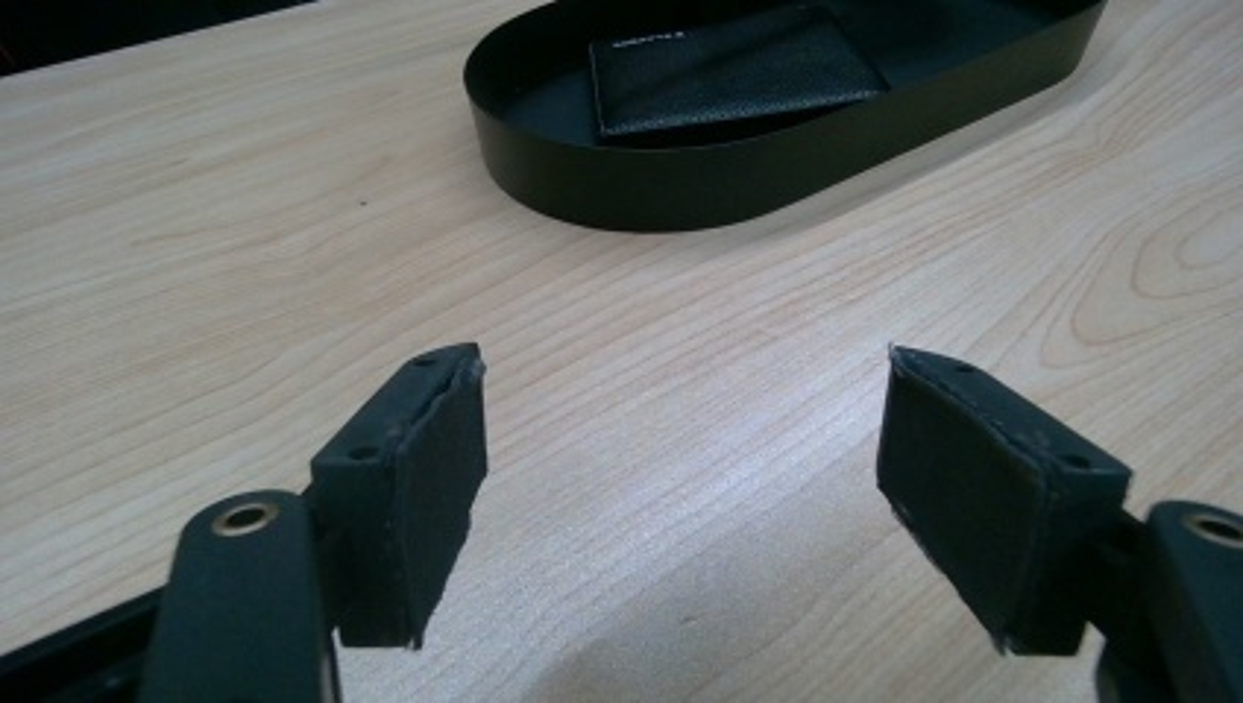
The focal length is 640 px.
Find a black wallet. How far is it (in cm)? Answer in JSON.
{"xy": [719, 80], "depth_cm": 24.7}
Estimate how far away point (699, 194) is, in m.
0.207
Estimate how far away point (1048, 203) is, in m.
0.213
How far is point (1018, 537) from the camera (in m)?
0.069
